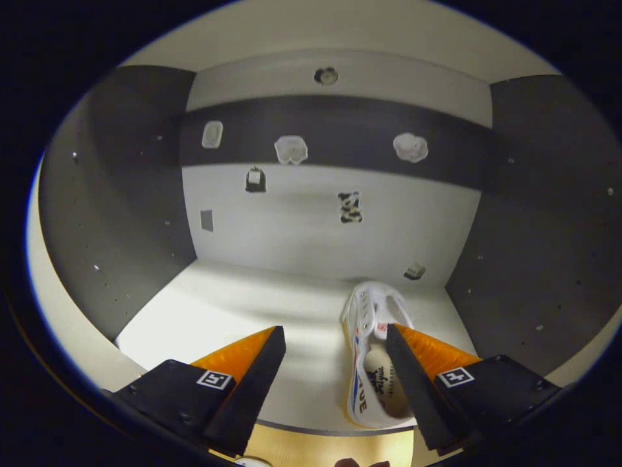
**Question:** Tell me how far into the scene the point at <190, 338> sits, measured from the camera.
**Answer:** 20.9 cm.

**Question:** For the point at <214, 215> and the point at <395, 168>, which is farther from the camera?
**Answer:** The point at <214, 215>.

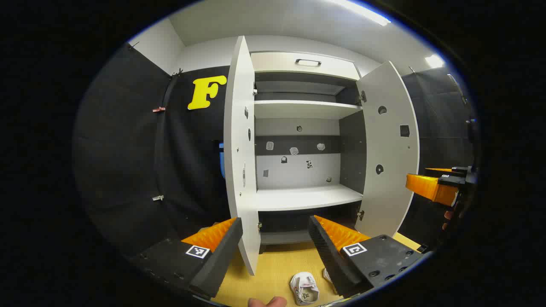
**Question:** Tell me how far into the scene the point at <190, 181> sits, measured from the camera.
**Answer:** 81.1 cm.

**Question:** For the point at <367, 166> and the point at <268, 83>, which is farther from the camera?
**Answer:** The point at <268, 83>.

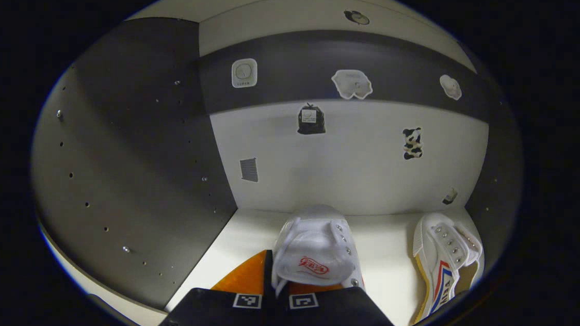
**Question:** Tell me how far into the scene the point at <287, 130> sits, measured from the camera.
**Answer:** 20.3 cm.

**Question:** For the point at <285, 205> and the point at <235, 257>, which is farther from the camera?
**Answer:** The point at <285, 205>.

